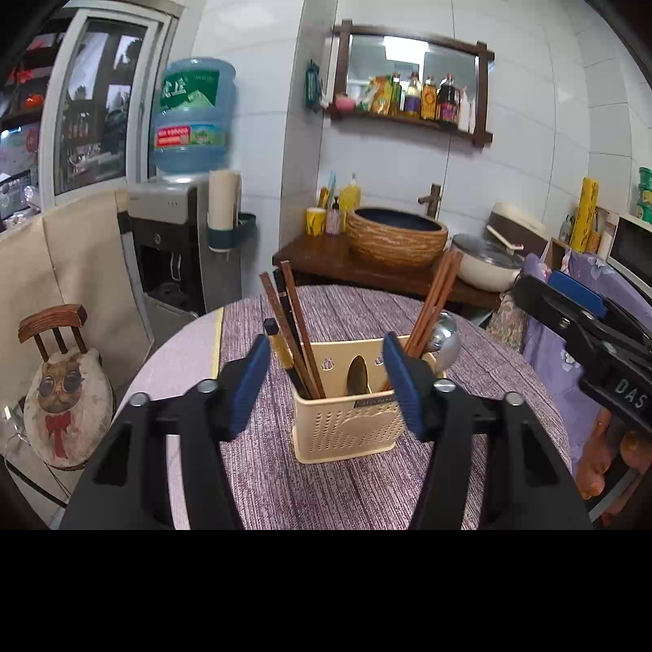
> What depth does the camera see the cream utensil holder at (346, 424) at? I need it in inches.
8.0
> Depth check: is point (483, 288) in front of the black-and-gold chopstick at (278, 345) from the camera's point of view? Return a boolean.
false
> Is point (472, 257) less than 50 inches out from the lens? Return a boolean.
true
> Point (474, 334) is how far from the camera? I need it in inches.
20.2
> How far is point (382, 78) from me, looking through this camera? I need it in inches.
31.8
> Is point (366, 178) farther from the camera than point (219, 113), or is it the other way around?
point (366, 178)
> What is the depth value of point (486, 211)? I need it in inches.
38.8
